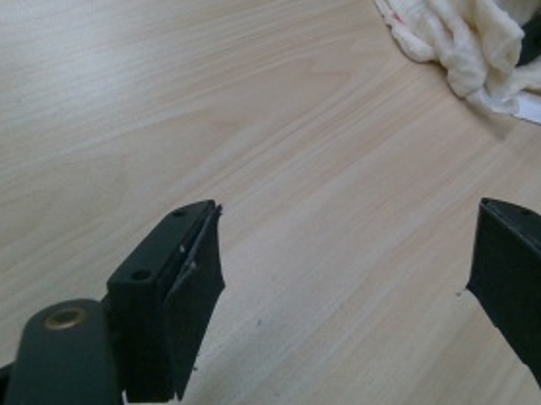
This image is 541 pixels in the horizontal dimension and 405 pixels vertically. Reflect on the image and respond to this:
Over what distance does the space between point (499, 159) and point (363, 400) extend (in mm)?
150

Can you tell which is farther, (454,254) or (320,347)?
(454,254)

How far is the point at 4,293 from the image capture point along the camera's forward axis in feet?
0.485

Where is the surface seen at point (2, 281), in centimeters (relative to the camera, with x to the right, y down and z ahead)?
(-9.0, 2.7, 15.0)

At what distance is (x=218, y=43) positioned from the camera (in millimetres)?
243

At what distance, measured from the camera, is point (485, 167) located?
0.213 meters

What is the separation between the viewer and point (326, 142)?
0.683 ft

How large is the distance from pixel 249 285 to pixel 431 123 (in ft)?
0.463

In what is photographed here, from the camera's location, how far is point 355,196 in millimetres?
190

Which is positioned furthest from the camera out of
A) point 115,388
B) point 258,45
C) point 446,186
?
point 258,45

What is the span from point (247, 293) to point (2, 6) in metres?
0.208

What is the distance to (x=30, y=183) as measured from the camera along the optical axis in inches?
6.85

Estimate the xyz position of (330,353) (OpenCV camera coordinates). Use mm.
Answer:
(21, 54, 148)

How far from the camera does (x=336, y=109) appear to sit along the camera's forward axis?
223 mm

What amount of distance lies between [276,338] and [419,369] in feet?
0.175

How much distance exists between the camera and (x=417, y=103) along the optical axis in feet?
0.774

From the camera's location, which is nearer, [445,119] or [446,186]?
[446,186]
